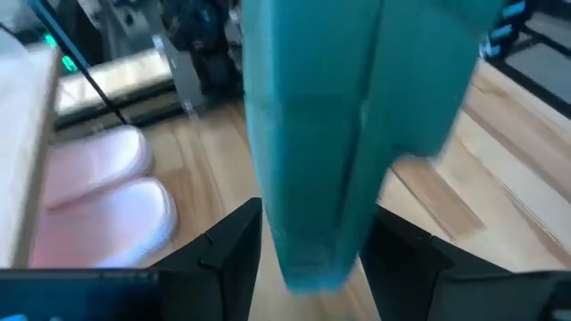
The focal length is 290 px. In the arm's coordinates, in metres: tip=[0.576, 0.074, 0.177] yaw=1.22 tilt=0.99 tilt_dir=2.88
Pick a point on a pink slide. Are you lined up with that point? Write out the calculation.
Pink slide: at (95, 161)
Where the gripper would land if lowered straight down: (326, 306)
Gap right in the image: about -0.251 m
Gap up in the image: about 0.147 m
Image right, in the arm's axes = (cos(yaw), sin(yaw)) = (cos(1.22), sin(1.22)) = (0.344, 0.939)
Image up, in the arm's axes = (-sin(yaw), cos(yaw)) = (-0.939, 0.344)
Move = gap right * image right + gap up * image up = -0.251 * (0.344, 0.939) + 0.147 * (-0.939, 0.344) = (-0.224, -0.185) m
Target = tip + move = (0.576, 0.074) + (-0.224, -0.185) = (0.352, -0.111) m
Distance to move = sqrt((-0.224)^2 + (-0.185)^2) = 0.291 m
Lined up (within 0.02 m)? 0.291 >= 0.02, so no
